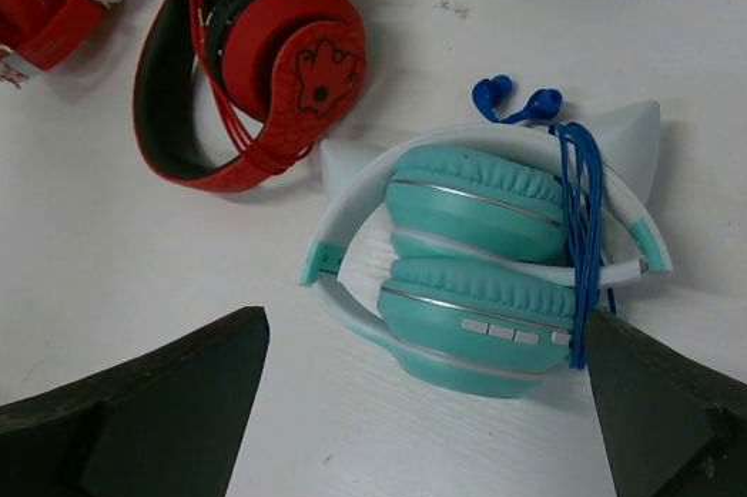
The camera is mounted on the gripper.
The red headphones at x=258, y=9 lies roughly 0.213 m from the fingertips.
